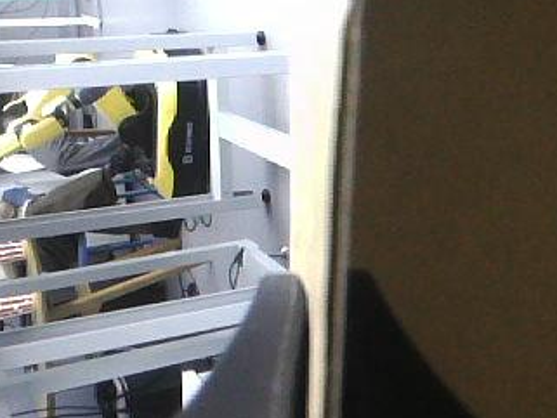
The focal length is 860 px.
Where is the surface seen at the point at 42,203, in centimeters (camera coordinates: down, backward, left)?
(-2.2, -292.5, 78.6)

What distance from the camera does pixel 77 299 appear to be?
8.513ft

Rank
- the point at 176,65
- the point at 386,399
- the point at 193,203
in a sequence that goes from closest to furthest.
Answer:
the point at 386,399 → the point at 176,65 → the point at 193,203

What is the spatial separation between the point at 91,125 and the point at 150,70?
1.80m

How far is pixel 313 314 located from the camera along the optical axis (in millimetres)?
106

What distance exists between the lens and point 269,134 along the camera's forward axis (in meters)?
2.54

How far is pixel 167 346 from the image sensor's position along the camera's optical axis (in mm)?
2141

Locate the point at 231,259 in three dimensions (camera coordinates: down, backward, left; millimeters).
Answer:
(163, -2862, 153)

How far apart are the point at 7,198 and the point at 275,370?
2.96 meters

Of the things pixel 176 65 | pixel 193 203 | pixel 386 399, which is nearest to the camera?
pixel 386 399

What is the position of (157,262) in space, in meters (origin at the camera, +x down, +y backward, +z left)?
(0.165, -2.736, 0.378)

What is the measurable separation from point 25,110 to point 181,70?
5.167 ft

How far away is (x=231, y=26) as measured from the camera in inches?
109.28

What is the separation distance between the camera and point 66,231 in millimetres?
2636

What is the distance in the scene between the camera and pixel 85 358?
2.05 metres

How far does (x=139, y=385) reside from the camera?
2.28 m

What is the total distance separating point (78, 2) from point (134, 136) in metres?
1.19

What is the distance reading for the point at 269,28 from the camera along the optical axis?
8.283ft

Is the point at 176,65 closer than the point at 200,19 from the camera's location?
Yes

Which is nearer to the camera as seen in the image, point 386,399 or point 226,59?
point 386,399

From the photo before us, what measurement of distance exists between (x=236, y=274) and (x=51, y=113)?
0.94m

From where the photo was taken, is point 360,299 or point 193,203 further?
point 193,203

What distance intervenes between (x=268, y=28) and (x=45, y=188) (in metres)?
1.02
